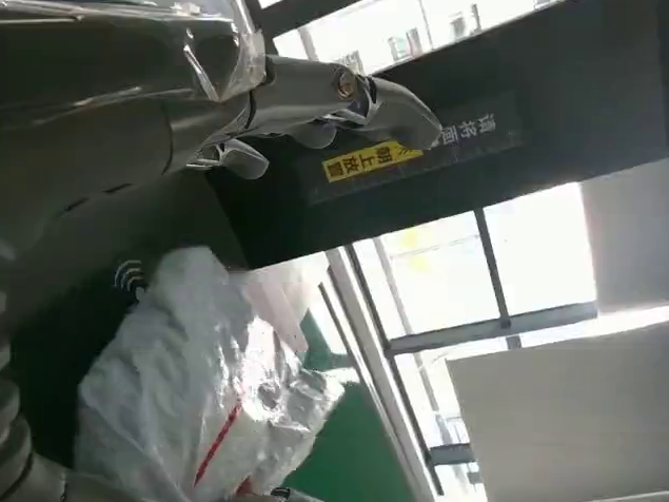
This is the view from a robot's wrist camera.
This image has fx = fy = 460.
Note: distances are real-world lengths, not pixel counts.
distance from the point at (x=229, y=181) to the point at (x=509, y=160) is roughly 30 cm
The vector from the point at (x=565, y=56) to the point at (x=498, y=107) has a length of 7 cm.
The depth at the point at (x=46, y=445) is 26 cm.
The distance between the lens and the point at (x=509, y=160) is 44 cm.
